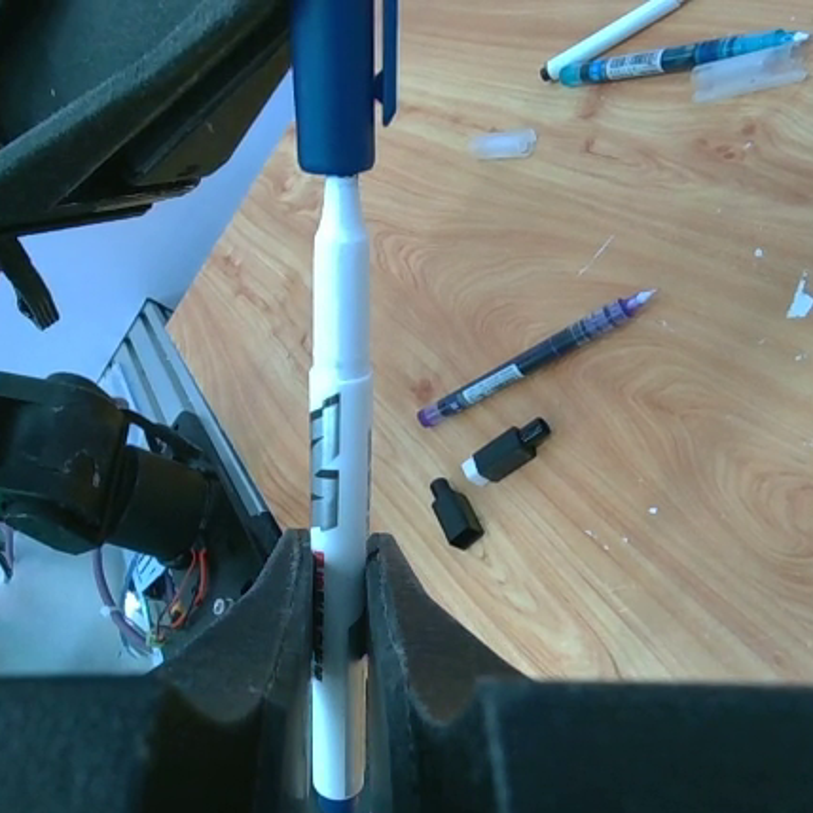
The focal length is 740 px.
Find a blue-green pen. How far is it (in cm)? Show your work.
Location: (681, 57)
Edge pixels: (559, 79), (810, 36)
Span in the image = √((810 − 559)² + (79 − 36)²) = 255 px
Actual span ≈ 11.8 cm
Distance = focal length × actual span ÷ span in the image = 740 × 11.8 ÷ 255 = 34.2 cm
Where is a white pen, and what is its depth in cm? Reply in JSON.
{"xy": [609, 42], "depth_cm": 35.8}
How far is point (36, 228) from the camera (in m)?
0.149
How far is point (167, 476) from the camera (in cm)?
44.5
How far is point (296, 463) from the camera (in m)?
0.440
